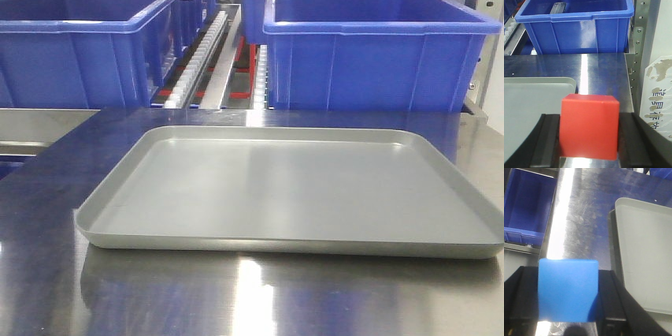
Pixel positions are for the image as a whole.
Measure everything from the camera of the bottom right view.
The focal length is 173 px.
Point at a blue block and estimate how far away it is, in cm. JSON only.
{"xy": [568, 290], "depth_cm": 9.7}
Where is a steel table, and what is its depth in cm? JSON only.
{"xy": [584, 206], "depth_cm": 37.8}
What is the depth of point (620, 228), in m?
0.352
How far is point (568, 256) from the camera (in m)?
0.307
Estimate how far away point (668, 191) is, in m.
0.477
